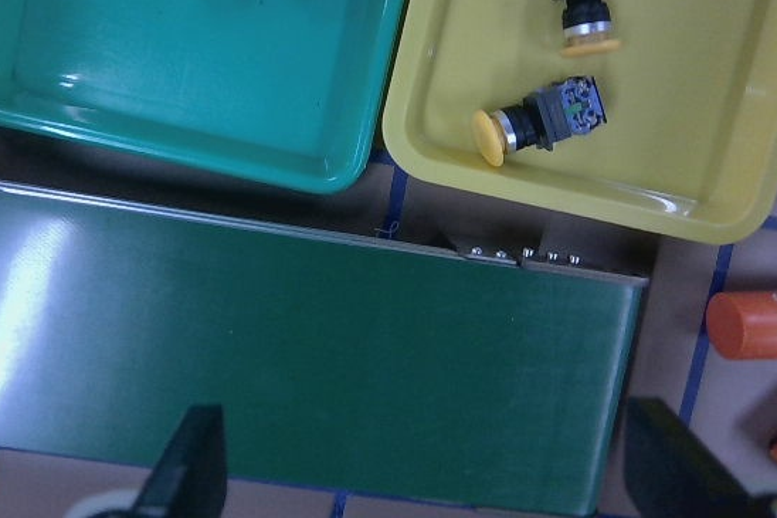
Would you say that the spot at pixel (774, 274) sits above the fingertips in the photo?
yes
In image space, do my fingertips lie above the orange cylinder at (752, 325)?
no
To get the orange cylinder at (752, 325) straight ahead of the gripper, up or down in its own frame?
down
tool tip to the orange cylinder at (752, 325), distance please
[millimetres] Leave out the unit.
361
